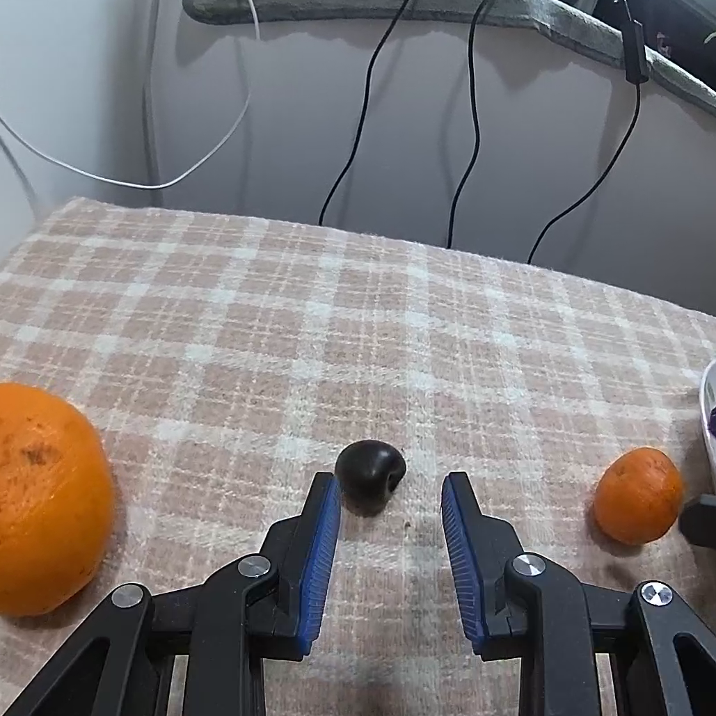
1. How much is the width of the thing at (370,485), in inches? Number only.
0.9
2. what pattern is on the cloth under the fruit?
plaid, pale lines on pinkish beige
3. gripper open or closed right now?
It's open, with a clear gap between the jaws.
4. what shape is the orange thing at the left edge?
round, slightly flattened
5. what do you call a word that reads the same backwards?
a palindrome
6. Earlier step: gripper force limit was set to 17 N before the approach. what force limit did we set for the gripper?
The gripper force limit was set to 17 N.
